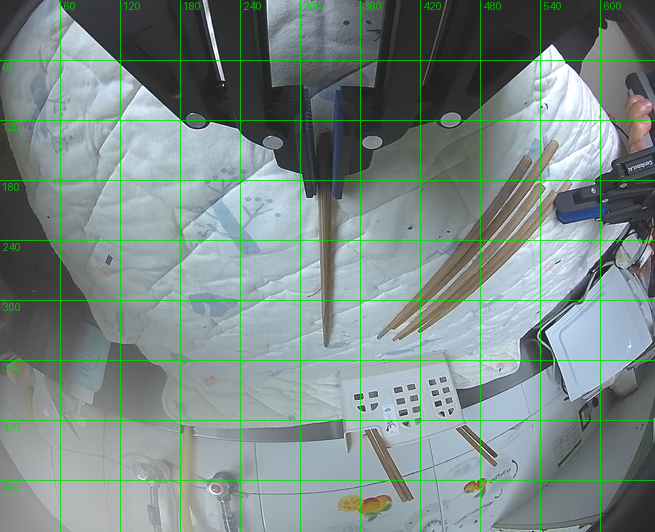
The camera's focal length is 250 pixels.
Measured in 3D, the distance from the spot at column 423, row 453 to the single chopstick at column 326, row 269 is four hundred fifty-nine millimetres.
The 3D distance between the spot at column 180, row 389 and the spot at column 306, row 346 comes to two hundred seventy-six millimetres.
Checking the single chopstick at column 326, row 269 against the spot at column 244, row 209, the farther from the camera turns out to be the single chopstick at column 326, row 269.
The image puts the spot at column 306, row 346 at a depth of two hundred eighty-three millimetres.
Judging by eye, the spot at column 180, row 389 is three hundred forty-two millimetres from the camera.
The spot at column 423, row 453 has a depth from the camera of three hundred fifty-one millimetres.
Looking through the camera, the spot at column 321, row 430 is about three hundred sixty-four millimetres away.
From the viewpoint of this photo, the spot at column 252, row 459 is three hundred fourteen millimetres away.
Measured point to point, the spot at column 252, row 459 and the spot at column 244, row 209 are four hundred thirty-two millimetres apart.
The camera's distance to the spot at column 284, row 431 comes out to three hundred forty-nine millimetres.
